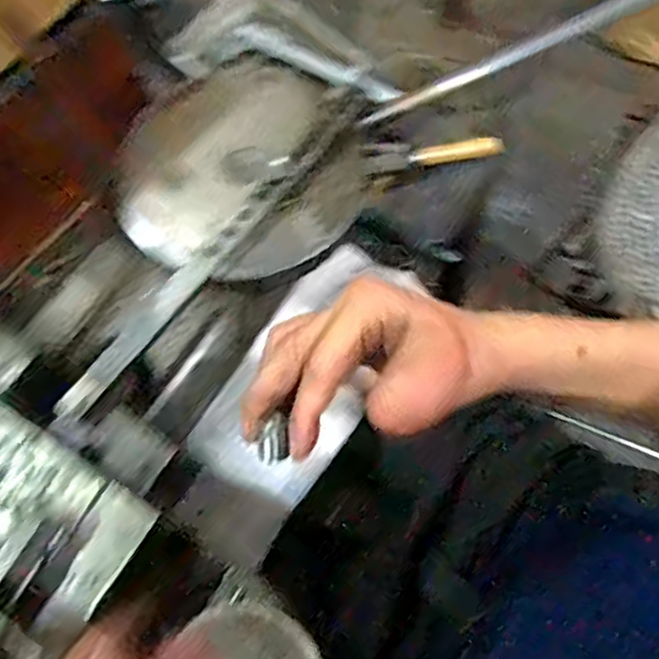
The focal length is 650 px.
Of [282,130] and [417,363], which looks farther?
[282,130]

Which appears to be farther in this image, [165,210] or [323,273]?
[323,273]

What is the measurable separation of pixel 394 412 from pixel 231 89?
1.261ft

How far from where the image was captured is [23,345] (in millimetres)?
500

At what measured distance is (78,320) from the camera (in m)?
0.525

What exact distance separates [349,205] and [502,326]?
0.222 meters

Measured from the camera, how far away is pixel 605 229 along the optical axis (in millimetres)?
697

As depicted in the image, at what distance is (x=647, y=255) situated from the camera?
685 millimetres

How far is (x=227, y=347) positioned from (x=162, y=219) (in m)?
0.109

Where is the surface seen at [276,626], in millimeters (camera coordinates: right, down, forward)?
(-31, 176, 371)

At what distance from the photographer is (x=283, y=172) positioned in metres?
0.518

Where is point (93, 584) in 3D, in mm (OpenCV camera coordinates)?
(-133, 146, 368)

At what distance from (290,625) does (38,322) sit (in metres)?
0.302

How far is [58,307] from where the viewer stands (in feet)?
1.732

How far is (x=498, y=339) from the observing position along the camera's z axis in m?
0.318

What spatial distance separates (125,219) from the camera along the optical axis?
1.715 ft

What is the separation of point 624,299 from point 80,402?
546 mm

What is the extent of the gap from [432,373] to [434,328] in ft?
0.070

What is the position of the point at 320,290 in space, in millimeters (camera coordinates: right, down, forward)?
(-7, -35, 610)

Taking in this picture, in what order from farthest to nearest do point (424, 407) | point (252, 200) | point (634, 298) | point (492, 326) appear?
point (634, 298), point (252, 200), point (492, 326), point (424, 407)

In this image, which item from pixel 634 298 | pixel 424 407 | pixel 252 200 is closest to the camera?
pixel 424 407

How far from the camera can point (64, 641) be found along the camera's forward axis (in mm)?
346

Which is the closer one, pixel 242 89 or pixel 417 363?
pixel 417 363
